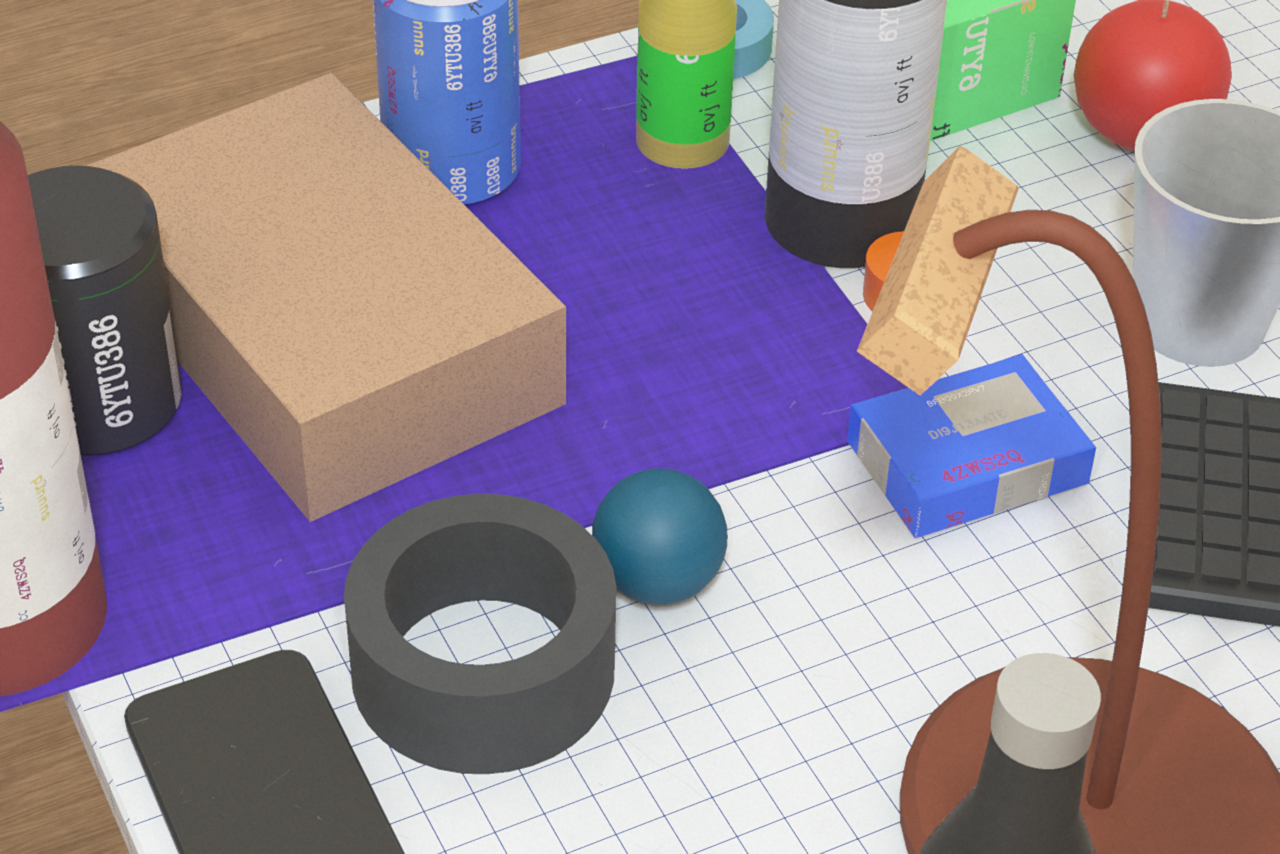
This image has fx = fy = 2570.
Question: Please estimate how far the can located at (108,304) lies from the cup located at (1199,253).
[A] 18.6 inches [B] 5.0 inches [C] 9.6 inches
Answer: A

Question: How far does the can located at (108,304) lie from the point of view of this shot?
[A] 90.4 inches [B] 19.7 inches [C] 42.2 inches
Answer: C

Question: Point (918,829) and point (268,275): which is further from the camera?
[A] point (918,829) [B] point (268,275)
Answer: B

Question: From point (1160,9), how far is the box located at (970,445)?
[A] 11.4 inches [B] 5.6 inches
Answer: A

